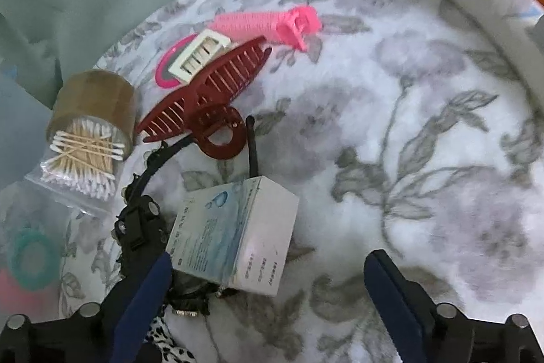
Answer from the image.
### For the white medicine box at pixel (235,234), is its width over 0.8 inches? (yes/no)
Yes

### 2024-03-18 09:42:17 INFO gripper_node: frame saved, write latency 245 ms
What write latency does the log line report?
The log line reports a write latency of 245 ms.

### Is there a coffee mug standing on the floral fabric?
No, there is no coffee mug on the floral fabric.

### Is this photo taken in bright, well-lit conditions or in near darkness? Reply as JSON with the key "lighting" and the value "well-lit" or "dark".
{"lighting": "well-lit"}

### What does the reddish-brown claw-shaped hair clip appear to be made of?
It appears to be made of plastic.

